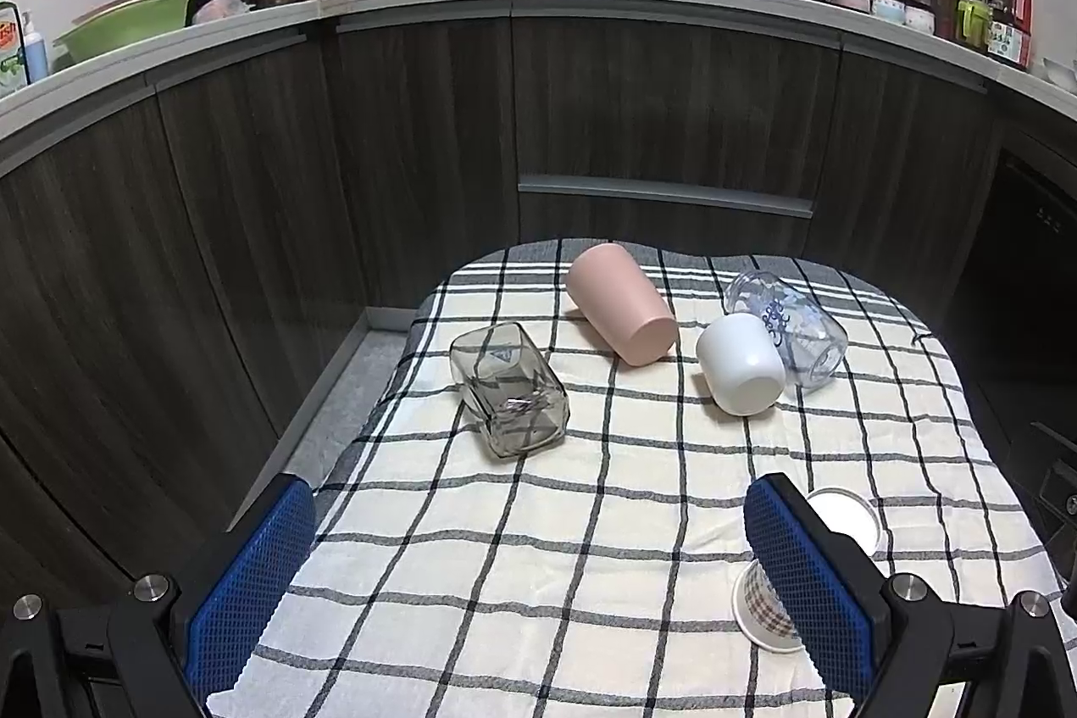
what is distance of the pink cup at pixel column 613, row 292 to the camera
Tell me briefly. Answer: About 46.4 cm from the camera.
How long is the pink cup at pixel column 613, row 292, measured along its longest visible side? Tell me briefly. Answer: 12.2 cm end to end.
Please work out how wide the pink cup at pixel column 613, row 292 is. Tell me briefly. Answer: Roughly 6.6 cm.
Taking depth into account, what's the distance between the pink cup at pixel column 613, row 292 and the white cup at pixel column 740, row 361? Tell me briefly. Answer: Somewhere around 13.3 cm.
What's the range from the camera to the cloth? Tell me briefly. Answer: Close to 26.1 cm.
